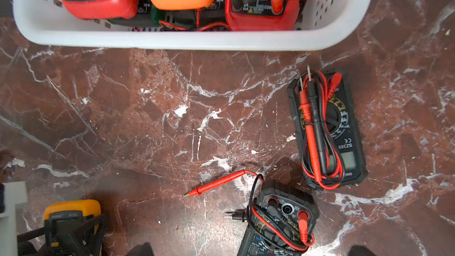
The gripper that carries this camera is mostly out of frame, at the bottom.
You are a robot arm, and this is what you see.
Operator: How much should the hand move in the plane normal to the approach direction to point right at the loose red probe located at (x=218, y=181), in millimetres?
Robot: 41 millimetres to the left, 84 millimetres down
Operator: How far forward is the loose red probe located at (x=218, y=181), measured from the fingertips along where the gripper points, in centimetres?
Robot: ~15.5 centimetres
